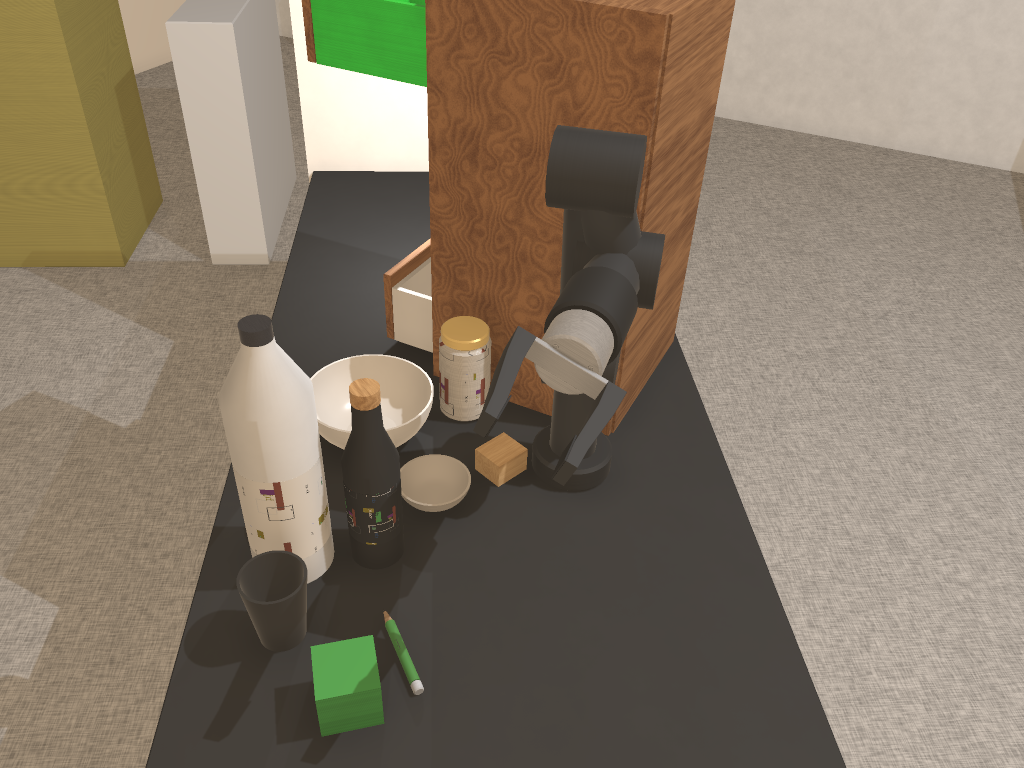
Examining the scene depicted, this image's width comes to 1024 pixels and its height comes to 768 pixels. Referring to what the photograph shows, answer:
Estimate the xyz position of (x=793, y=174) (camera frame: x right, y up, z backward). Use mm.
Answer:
(1168, 869, -3564)

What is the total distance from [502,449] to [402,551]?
185 millimetres

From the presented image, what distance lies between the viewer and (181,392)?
89.02 inches

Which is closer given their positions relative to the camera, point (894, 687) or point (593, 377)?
point (593, 377)

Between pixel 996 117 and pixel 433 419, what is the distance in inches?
135.43

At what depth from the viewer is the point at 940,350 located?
2555 millimetres

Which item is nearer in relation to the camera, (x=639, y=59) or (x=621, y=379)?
(x=639, y=59)

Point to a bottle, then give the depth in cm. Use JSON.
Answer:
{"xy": [276, 449], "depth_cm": 81.0}

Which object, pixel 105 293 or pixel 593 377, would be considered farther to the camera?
pixel 105 293

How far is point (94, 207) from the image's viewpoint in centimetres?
263.0

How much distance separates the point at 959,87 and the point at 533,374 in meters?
3.296

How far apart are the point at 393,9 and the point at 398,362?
436 millimetres

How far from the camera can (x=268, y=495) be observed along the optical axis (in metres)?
0.843

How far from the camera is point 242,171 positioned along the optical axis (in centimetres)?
260.6

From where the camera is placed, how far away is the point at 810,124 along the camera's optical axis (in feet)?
12.866

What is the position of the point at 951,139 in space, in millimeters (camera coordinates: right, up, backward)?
(1900, 1057, -3711)

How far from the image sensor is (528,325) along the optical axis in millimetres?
1110

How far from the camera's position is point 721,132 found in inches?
154.20

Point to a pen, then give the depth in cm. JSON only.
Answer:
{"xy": [403, 654], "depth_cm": 85.3}
